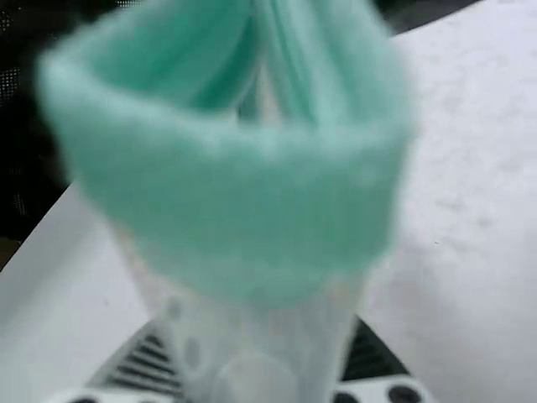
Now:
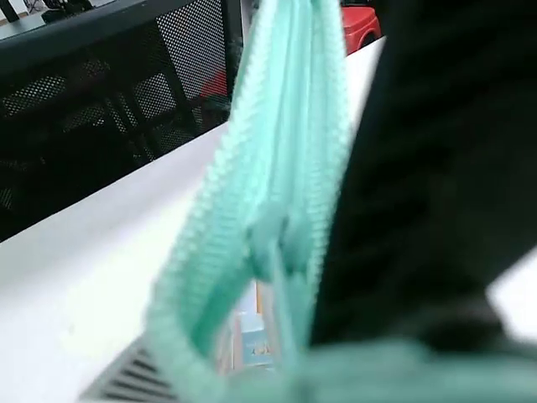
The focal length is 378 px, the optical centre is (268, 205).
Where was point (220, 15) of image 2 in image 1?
out of view
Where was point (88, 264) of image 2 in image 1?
[100, 262]
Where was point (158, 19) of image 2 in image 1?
out of view
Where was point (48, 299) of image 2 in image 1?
[77, 305]
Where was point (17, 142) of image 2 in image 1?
out of view
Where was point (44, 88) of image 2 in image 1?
out of view
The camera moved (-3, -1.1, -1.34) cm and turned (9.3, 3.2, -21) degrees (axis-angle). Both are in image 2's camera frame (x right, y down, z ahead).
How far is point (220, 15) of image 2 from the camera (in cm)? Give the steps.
Match in image 1: out of view, so can't triangulate
Estimated depth ≈ 51.8 cm
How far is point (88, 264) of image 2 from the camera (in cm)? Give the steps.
Match in image 1: (100, 262)
Lens distortion: small
Without the rotation = (100, 262) rotated by (-9.3, -3.2, 21) degrees = (48, 255)
Shift in x = 48 − 88 = -40 px
Pixels from centre = 48 − 268 = -220 px
Depth = (focal length × move right − pixels from centre × move ahead) ÷ shift = (378 × (-3) − (-220) × (-1.34)) ÷ (-40) = (-1134 − 294.8) ÷ (-40) = -1428.8 ÷ (-40) = 35.7 cm
